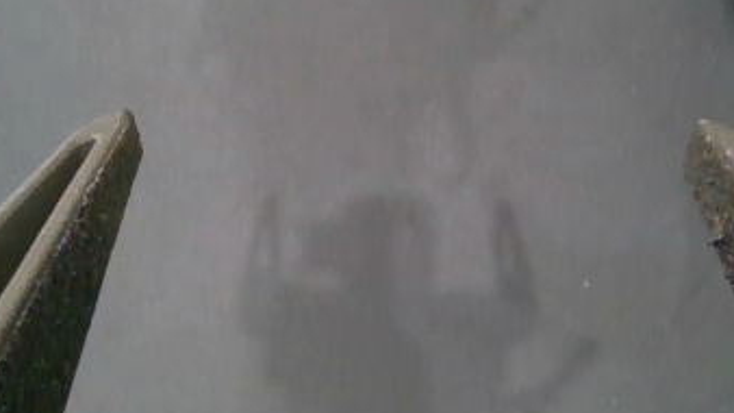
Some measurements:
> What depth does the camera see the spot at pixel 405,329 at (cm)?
roughly 33.3 centimetres
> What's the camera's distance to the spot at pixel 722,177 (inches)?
roughly 4.4 inches
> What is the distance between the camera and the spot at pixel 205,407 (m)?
roughly 0.336 metres
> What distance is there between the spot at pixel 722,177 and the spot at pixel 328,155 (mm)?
roughly 231 millimetres
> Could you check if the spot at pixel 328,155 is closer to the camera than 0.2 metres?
no
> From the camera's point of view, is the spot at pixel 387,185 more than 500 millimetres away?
no
